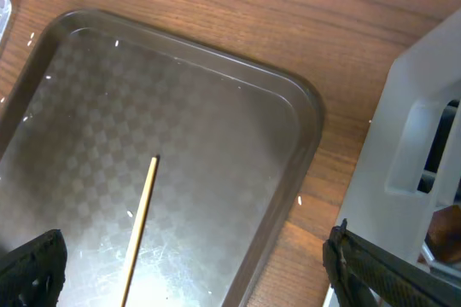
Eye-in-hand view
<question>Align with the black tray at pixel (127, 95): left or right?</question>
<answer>Left.</answer>
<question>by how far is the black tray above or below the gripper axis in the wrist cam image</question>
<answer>0.8 cm up.</answer>
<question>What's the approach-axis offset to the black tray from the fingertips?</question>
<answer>20.3 cm.</answer>
